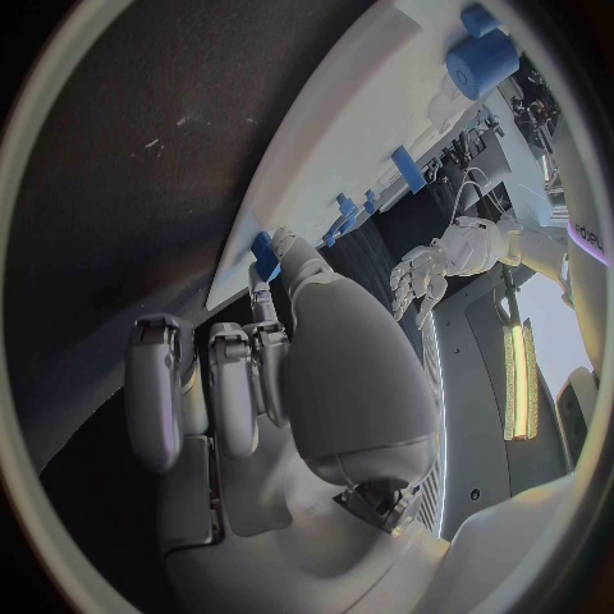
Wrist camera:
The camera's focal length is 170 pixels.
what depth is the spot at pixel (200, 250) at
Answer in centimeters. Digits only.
9.1
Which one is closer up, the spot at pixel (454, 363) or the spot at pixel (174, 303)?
spot at pixel (174, 303)
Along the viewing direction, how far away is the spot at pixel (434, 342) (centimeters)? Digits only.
208.5
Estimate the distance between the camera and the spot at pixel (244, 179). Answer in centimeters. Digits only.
7.6
